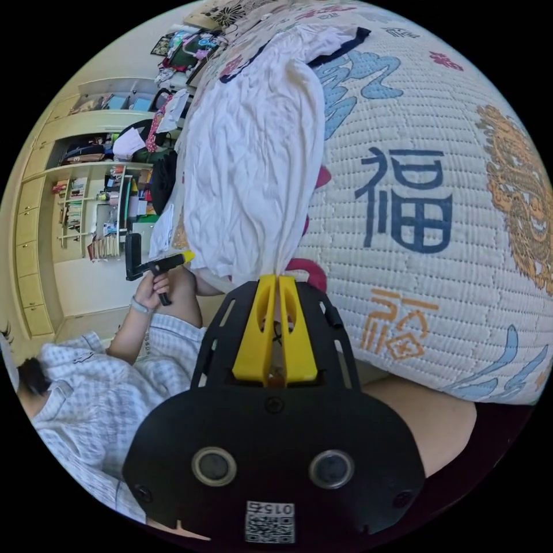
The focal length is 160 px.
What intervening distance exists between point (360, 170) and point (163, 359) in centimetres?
46.3

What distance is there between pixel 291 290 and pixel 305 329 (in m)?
0.032

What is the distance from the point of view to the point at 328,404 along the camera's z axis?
44 mm

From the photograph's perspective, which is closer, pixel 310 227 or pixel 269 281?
pixel 269 281

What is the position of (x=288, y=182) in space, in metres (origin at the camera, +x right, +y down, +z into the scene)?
(0.010, -0.097, 0.142)

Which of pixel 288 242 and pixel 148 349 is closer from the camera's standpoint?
pixel 288 242

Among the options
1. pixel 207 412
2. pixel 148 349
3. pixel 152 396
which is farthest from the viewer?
pixel 148 349

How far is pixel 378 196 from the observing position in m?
0.099

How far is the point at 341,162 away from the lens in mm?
110

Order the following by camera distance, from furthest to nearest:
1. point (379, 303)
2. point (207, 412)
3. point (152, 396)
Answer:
1. point (152, 396)
2. point (379, 303)
3. point (207, 412)

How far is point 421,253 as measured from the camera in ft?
0.276

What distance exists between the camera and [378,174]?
0.308ft

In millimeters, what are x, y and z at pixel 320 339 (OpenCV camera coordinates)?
(20, 27, 73)

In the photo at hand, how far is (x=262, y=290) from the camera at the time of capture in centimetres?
10.4

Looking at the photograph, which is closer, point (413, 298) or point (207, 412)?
point (207, 412)

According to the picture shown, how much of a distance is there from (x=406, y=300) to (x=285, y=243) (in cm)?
11.5

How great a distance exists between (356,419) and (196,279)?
59.4 centimetres

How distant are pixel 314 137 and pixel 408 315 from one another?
172 millimetres

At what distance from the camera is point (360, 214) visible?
0.111 m

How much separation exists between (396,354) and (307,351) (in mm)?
99

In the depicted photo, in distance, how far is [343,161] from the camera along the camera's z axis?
109 mm

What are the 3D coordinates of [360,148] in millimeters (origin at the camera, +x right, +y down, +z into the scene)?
(68, -109, 96)

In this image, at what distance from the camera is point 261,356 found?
0.217 feet
